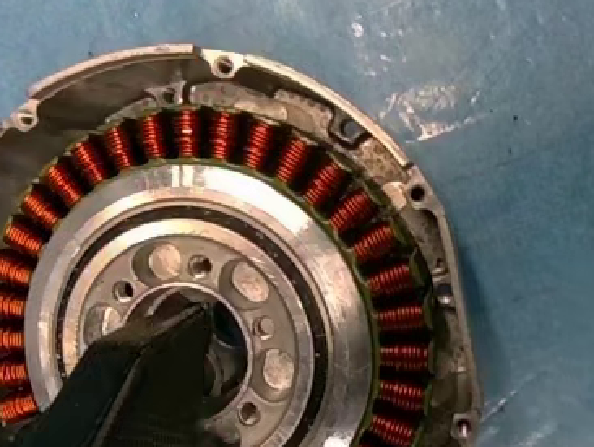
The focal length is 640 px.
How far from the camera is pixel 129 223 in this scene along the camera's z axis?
110 millimetres

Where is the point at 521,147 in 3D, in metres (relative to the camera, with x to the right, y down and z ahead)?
(0.040, -0.013, 0.110)

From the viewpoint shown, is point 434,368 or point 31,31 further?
point 31,31

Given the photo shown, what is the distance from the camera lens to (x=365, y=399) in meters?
0.102

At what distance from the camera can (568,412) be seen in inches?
4.43

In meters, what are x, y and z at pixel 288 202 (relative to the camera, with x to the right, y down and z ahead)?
(-0.001, -0.003, 0.104)

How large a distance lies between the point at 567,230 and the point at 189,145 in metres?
0.067

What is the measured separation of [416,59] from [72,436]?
3.29 inches

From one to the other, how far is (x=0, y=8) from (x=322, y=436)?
10.7cm

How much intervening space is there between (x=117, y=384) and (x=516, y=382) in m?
0.074

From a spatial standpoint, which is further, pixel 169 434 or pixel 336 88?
pixel 336 88

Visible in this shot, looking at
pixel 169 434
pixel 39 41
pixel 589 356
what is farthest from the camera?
pixel 39 41

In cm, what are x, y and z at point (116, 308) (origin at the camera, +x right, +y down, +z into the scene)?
(-3.0, 1.4, 11.2)

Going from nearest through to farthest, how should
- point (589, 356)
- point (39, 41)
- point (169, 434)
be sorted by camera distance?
1. point (169, 434)
2. point (589, 356)
3. point (39, 41)

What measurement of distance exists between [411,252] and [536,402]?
0.039 metres

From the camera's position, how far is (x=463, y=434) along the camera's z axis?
10.3 cm

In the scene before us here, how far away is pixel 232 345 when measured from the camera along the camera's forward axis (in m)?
0.111

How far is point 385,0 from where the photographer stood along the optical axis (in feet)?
0.383

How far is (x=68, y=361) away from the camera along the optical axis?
4.51 inches

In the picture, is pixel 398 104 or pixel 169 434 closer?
pixel 169 434

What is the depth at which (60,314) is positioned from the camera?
115mm

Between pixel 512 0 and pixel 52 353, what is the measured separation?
101 mm

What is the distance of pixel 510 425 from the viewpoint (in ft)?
0.380
